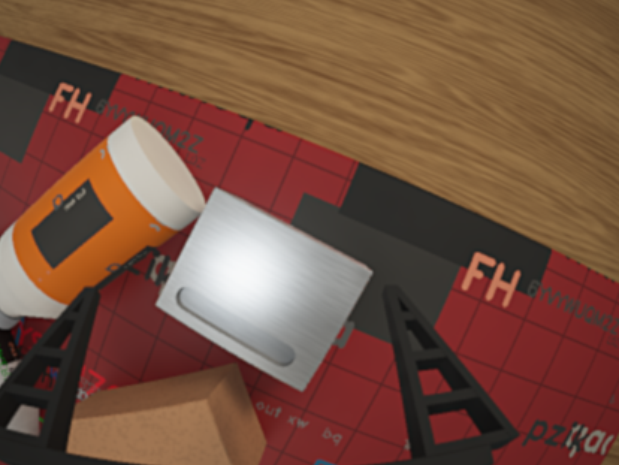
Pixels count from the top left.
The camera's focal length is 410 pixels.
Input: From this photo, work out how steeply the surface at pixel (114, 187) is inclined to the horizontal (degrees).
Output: 9
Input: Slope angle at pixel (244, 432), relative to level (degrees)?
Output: 90
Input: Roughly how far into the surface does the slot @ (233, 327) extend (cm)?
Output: 0.6
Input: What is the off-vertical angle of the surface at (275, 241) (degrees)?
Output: 90
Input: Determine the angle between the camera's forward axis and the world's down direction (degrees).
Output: 3
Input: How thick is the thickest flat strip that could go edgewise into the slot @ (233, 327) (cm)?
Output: 1.1
